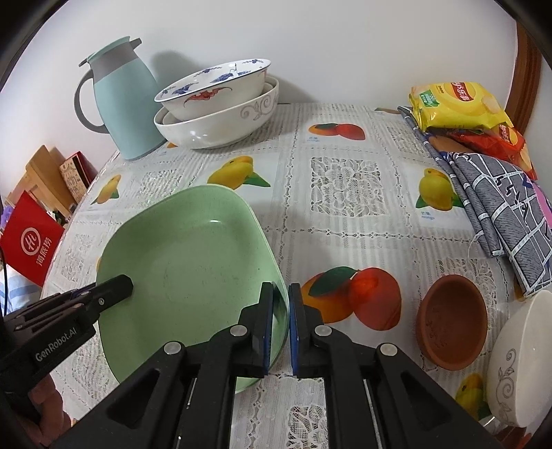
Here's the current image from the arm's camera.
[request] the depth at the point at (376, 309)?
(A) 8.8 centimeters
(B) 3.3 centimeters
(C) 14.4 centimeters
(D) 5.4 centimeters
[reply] (C)
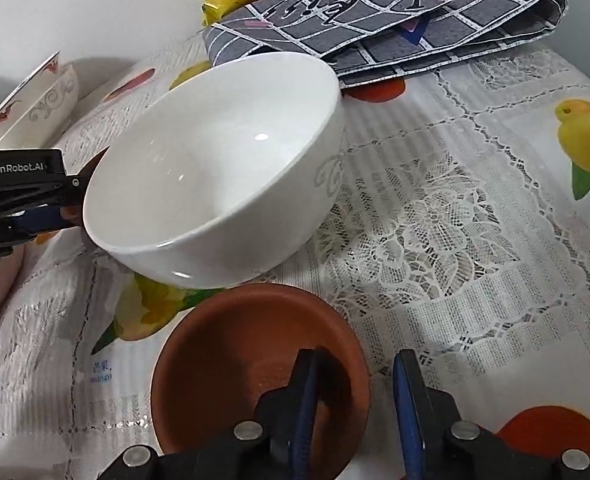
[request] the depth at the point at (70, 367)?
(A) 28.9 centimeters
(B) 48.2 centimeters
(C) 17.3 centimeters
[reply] (C)
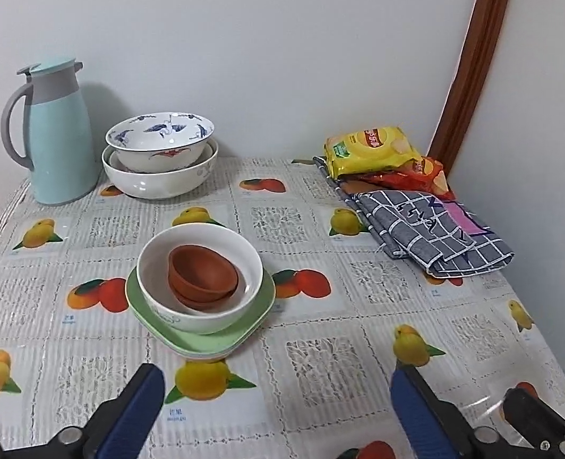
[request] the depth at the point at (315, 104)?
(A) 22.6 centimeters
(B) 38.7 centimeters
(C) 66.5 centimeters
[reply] (C)
